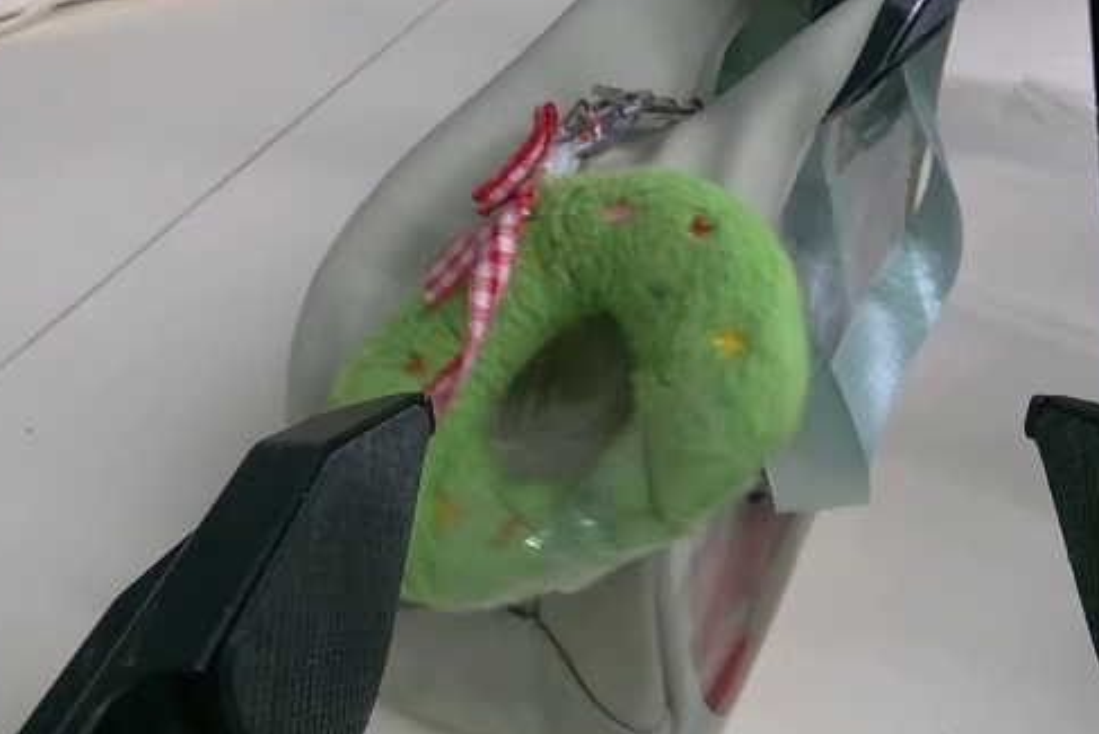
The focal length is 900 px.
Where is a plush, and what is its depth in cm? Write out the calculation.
Position in the image: (619, 285)
Opposite edges: (541, 592), (721, 190)
Size in pixels = √((721 - 541)² + (592 - 190)²) = 440 px
True size ≈ 6.5 cm
Depth = focal length · true size / size in pixels = 900 · 6.5 / 440 = 13.3 cm
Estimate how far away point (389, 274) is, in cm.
15.2
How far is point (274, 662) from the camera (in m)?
0.07
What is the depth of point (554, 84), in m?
0.18
